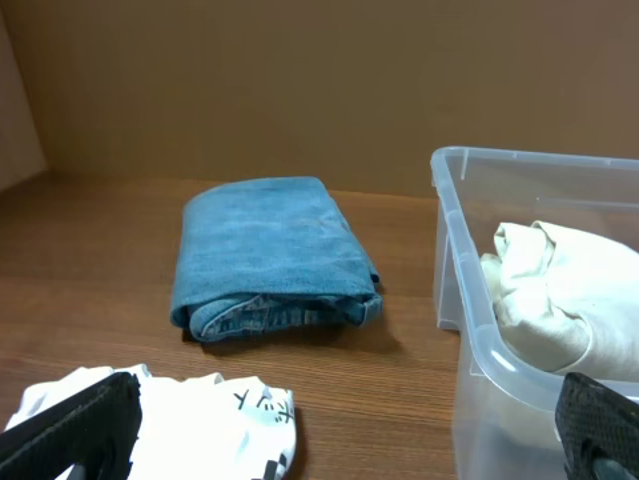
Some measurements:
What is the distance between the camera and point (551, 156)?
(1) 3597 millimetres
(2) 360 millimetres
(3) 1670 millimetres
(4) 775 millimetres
2
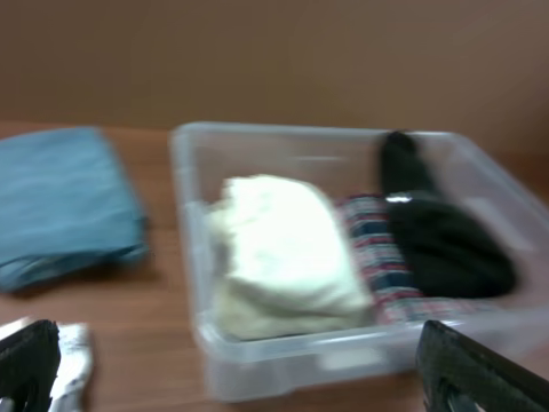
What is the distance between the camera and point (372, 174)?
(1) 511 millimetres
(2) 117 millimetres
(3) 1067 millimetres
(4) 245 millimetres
1
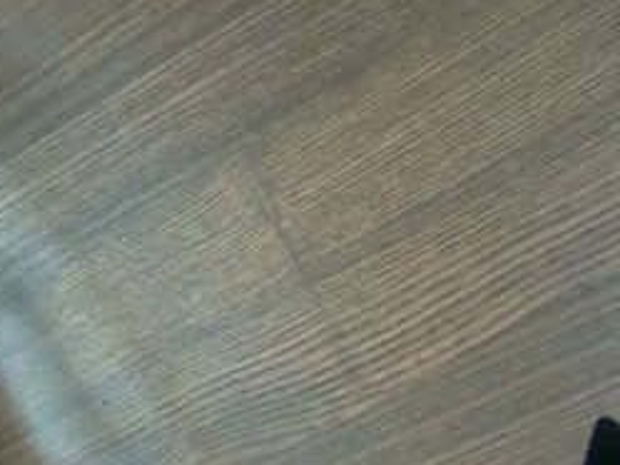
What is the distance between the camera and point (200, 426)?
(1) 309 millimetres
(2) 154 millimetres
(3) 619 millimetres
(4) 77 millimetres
1
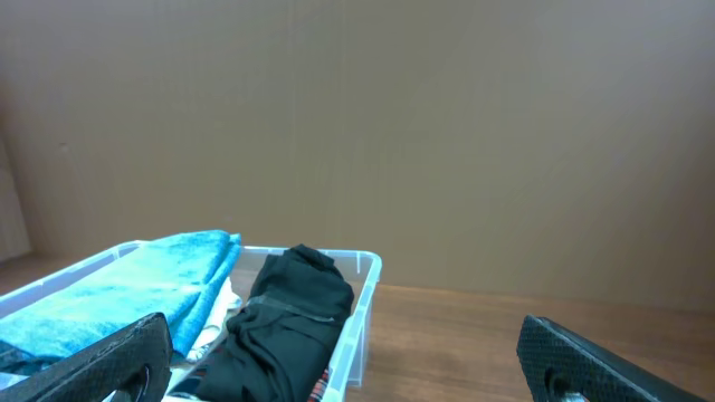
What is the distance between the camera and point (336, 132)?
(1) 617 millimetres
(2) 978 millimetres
1
